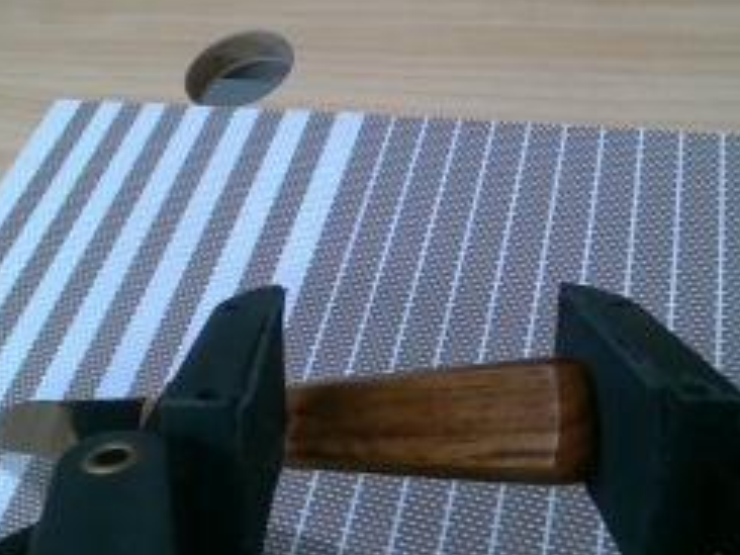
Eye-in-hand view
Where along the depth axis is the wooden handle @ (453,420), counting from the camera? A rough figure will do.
9 centimetres
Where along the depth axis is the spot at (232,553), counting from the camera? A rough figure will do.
7 centimetres
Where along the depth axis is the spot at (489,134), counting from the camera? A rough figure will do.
24 centimetres
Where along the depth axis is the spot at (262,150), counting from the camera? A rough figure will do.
26 centimetres
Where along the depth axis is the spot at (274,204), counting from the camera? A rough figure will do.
24 centimetres
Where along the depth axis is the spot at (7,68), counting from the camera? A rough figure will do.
33 centimetres
